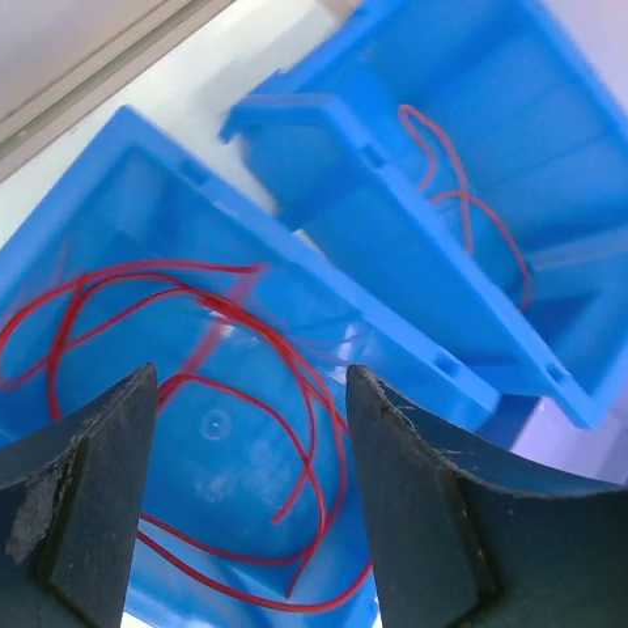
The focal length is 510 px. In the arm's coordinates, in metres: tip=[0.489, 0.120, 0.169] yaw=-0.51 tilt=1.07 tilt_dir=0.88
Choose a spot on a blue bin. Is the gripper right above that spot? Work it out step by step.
Blue bin: at (555, 157)
Going straight down, the gripper lands at: (170, 390)
Offset right in the image ≈ 0.224 m
Offset up in the image ≈ 0.140 m
Image right, in the arm's axes = (cos(yaw), sin(yaw)) = (cos(-0.51), sin(-0.51)) = (0.873, -0.488)
Image up, in the arm's axes = (-sin(yaw), cos(yaw)) = (0.488, 0.873)
Move = offset right × image right + offset up × image up = 0.224 × (0.873, -0.488) + 0.140 × (0.488, 0.873) = (0.264, 0.013) m
New position = tip + move = (0.489, 0.120) + (0.264, 0.013) = (0.753, 0.133) m
Length of the move = √(0.264² + 0.013²) = 0.264 m
Lined up (within 0.02 m)? 0.264 ≥ 0.02, so no
